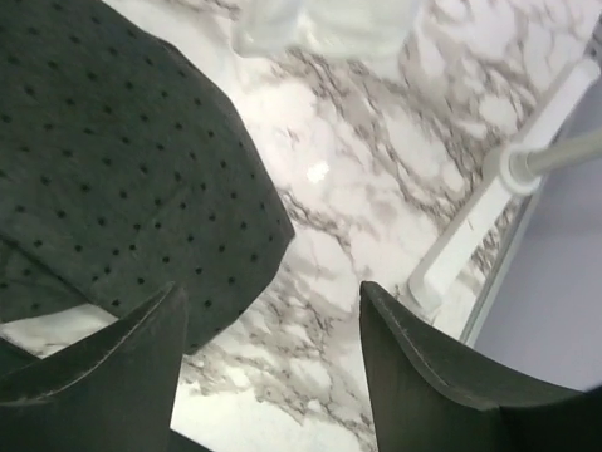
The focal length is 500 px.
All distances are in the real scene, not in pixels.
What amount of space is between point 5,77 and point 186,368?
0.778 feet

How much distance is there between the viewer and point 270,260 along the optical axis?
0.356 m

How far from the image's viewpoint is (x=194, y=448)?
0.379 metres

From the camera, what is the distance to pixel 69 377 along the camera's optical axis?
7.8 centimetres

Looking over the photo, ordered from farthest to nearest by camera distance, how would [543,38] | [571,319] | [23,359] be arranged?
[543,38] → [571,319] → [23,359]

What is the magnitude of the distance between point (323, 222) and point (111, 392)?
1.188 feet

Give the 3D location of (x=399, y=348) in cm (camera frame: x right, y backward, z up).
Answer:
(1.9, -9.4, -2.3)

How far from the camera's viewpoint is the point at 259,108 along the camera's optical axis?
42.7 cm

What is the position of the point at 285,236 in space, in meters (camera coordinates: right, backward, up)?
(-0.011, -0.369, -0.008)

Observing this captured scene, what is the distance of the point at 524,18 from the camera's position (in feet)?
1.882

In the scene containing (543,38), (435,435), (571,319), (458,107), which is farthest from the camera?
(543,38)

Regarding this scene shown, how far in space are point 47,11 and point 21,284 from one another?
0.560 feet

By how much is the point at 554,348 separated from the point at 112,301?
0.393 meters

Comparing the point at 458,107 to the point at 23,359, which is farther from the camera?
the point at 458,107

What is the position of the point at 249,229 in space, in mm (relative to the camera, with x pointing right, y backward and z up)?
(-36, -348, -2)

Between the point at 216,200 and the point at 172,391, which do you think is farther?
the point at 216,200

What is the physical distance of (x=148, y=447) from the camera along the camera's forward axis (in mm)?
107

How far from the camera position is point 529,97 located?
56.3 centimetres

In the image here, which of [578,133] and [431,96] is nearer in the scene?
[431,96]

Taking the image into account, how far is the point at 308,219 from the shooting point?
1.430 ft

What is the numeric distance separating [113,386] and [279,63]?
1.291 feet

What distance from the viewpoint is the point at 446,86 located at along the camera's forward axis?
0.515 m

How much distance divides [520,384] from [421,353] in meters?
0.020
